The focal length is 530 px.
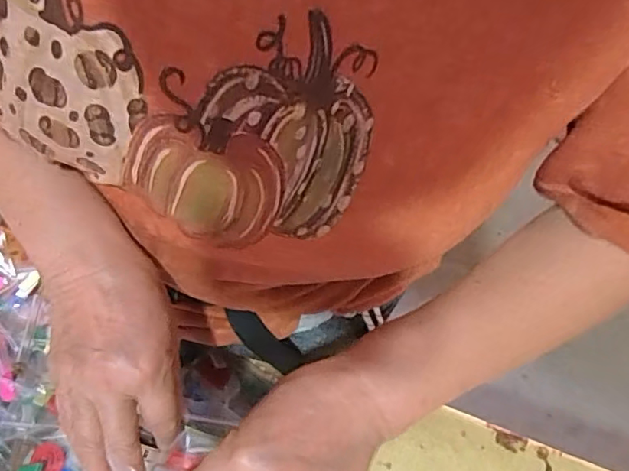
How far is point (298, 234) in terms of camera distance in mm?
255

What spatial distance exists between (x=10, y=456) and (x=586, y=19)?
0.51 metres

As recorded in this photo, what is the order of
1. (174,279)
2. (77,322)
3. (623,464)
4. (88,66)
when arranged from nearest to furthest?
(88,66), (77,322), (174,279), (623,464)

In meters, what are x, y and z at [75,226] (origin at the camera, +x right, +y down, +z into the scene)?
(-0.136, -0.004, 0.290)

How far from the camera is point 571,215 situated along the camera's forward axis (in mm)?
352

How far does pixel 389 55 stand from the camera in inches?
8.06

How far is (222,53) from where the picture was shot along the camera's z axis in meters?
0.20

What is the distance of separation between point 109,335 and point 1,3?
6.10 inches

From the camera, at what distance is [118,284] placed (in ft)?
0.94

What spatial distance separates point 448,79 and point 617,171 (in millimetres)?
142

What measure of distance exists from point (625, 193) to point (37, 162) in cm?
31.5

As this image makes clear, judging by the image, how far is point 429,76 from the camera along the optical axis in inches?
8.40

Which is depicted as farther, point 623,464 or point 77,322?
point 623,464

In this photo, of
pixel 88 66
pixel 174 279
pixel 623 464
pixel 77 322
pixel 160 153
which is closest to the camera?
pixel 88 66

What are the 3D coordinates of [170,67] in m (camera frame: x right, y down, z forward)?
(-0.056, -0.061, 0.208)

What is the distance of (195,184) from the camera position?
25.2cm

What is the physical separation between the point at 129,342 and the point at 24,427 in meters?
0.27

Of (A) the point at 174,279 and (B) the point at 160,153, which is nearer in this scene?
(B) the point at 160,153

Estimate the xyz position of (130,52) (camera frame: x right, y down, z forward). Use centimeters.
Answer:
(-7.1, -6.7, 20.7)

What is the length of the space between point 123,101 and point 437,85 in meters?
0.12

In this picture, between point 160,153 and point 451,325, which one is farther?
point 451,325

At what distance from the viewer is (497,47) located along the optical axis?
20.8 cm

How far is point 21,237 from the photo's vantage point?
0.940ft
